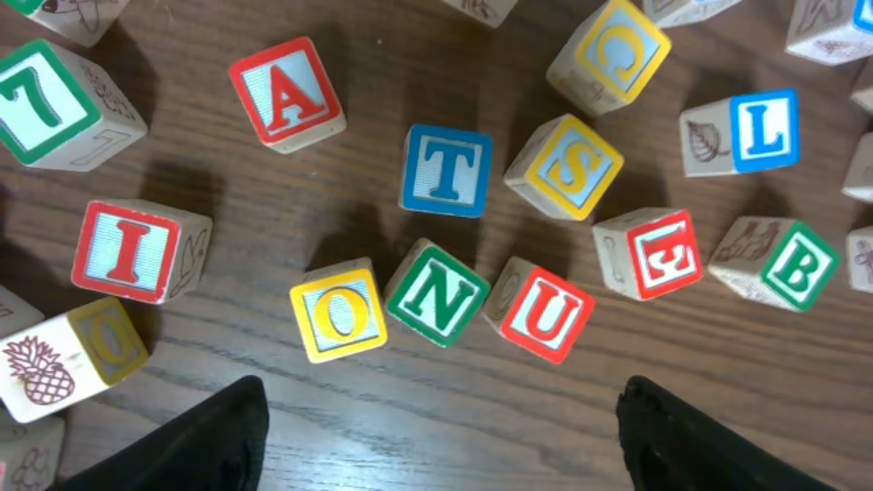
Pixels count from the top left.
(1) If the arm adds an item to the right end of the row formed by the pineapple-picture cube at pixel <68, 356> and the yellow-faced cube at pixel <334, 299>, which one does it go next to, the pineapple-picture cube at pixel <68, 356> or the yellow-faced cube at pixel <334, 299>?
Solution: the yellow-faced cube
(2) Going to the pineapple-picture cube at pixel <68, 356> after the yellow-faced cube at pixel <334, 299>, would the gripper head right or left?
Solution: left
